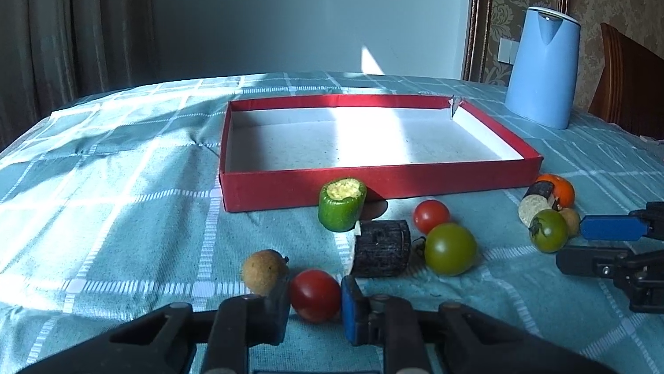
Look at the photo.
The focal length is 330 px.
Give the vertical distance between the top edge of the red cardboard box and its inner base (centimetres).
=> around 3.2 centimetres
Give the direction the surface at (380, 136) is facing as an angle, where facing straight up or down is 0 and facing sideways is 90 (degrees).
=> around 2 degrees
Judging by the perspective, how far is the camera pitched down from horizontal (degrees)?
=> around 31 degrees
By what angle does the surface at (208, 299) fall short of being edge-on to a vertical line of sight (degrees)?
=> around 90 degrees
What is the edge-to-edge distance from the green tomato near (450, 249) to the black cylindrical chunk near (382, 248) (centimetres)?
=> around 1.5 centimetres
